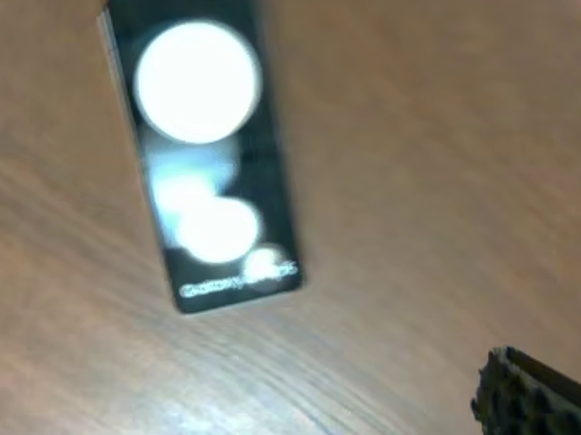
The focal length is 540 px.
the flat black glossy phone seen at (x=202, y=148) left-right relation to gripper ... left
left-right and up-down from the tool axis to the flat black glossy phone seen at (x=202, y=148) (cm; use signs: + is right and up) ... [-2, -3]
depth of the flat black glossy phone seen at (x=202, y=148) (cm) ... 27
